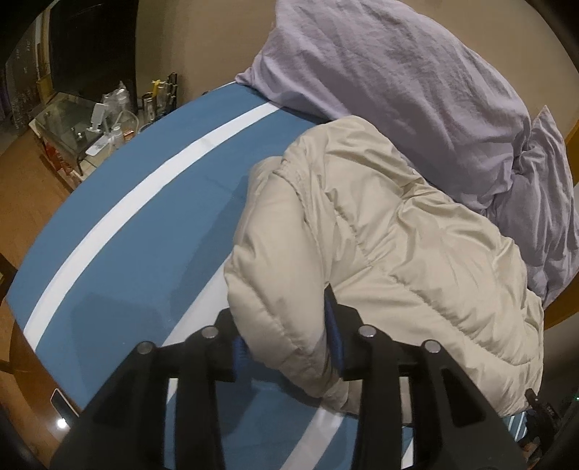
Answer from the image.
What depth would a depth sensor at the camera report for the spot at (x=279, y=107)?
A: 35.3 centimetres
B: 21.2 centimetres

A: 35.3 centimetres

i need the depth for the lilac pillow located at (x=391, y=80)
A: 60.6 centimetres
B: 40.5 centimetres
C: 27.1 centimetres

C: 27.1 centimetres

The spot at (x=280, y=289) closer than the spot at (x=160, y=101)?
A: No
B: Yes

B: Yes

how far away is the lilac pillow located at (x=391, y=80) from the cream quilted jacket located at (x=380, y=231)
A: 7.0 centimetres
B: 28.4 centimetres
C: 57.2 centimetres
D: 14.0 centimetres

B: 28.4 centimetres

